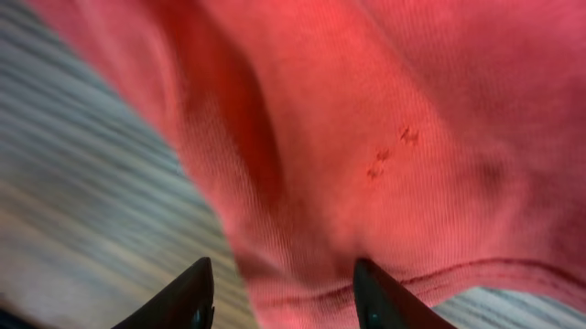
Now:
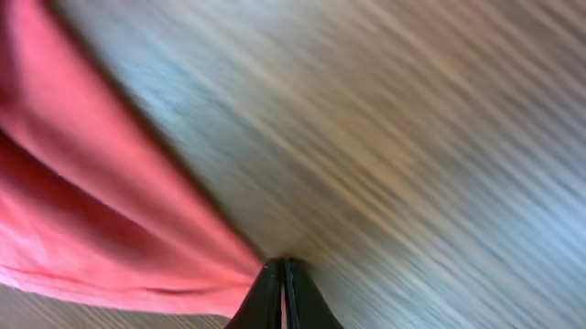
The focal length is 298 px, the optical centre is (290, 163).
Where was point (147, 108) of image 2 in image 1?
out of view
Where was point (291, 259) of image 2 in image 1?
on the gripper
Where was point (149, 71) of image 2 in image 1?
out of view
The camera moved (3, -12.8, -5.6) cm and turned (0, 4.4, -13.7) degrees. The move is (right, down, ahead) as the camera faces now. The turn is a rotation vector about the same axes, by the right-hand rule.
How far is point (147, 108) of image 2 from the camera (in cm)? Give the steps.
Match in image 1: out of view, so can't triangulate
Estimated depth ≈ 8.7 cm
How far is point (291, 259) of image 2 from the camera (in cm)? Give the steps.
Match in image 1: it moves with the camera, so can't triangulate
Estimated depth ≈ 9.2 cm
